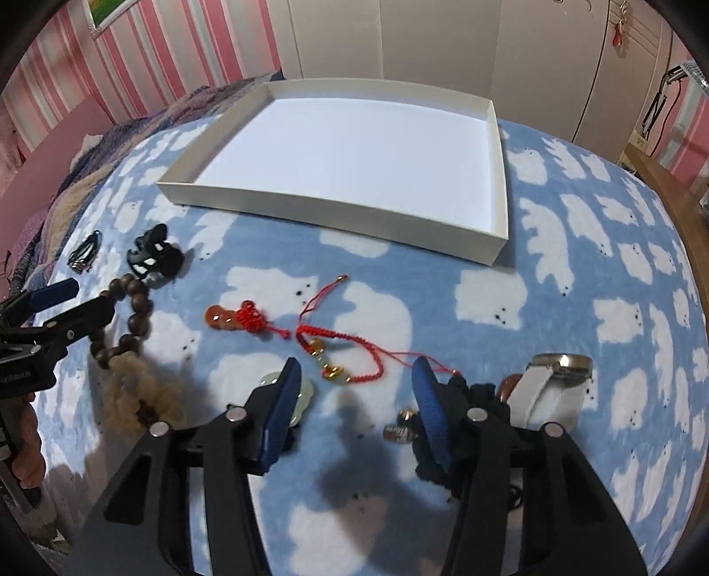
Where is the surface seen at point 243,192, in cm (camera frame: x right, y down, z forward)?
(-9.1, -8.1, 20.0)

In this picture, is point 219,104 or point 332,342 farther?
point 219,104

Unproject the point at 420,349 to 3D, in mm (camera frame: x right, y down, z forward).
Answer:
(41, 37, 166)

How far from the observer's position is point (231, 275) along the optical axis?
20.2 centimetres

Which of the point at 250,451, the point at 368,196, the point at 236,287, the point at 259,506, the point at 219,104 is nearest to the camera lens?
the point at 250,451

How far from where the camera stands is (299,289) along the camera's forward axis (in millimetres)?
192

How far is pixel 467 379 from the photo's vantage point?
155mm

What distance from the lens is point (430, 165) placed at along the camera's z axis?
0.241 metres

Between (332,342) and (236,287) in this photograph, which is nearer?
(332,342)

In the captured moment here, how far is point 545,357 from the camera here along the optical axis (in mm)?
130

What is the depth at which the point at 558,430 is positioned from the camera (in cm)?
6.1

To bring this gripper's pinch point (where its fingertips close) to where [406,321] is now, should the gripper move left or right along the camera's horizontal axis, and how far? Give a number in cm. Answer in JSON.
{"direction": "right", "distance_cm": 3.2}

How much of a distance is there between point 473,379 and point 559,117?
1175 millimetres

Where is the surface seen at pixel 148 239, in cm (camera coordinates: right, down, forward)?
(-17.5, -4.3, 17.9)

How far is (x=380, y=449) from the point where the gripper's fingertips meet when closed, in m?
0.059

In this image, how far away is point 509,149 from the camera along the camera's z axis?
0.255m

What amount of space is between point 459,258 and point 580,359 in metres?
0.115

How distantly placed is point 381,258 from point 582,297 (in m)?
0.176

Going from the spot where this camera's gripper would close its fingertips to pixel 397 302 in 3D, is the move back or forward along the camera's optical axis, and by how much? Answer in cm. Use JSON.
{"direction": "forward", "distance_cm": 5.3}

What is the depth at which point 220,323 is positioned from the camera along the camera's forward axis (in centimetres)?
17.9

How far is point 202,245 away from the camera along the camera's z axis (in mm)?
220

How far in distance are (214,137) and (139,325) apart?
9.78 inches

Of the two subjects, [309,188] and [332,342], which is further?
[309,188]

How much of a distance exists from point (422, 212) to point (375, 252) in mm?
55

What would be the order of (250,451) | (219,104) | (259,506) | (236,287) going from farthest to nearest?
(219,104), (236,287), (259,506), (250,451)

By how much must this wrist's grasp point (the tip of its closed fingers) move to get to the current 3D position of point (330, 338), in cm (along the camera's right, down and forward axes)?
(-1.7, -0.6, 4.5)

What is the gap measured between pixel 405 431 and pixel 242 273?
164 millimetres
